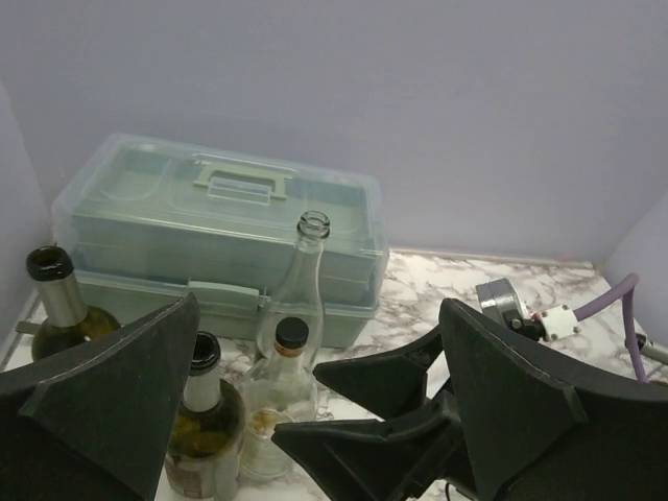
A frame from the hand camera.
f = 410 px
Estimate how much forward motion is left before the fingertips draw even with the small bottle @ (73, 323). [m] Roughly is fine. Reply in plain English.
The axial distance from the jaws to the small bottle @ (73, 323) is 0.10 m.
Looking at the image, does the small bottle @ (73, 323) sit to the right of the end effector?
nope
